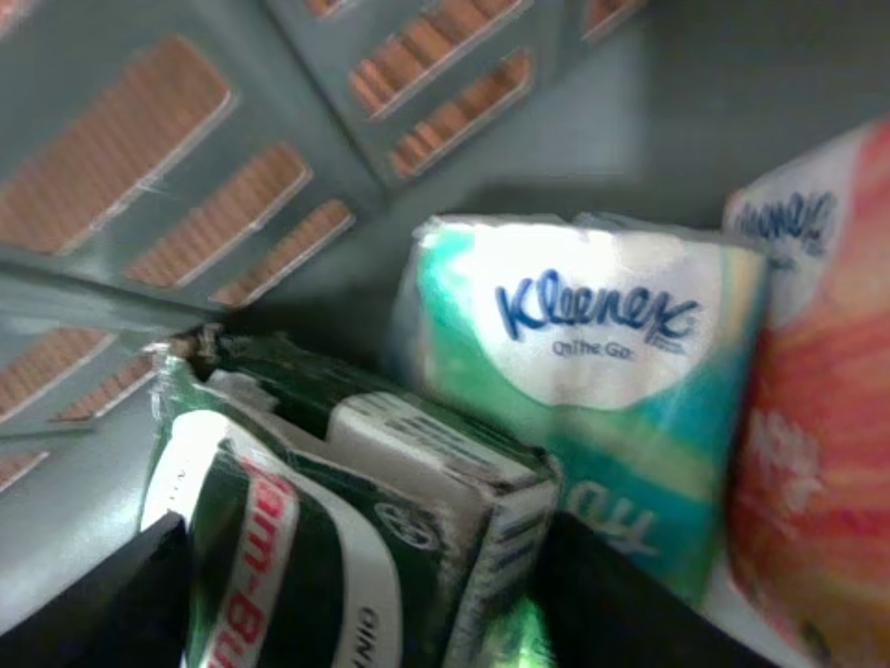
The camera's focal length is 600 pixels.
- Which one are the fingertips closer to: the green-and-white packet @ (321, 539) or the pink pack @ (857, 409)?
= green-and-white packet
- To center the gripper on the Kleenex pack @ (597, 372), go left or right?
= right
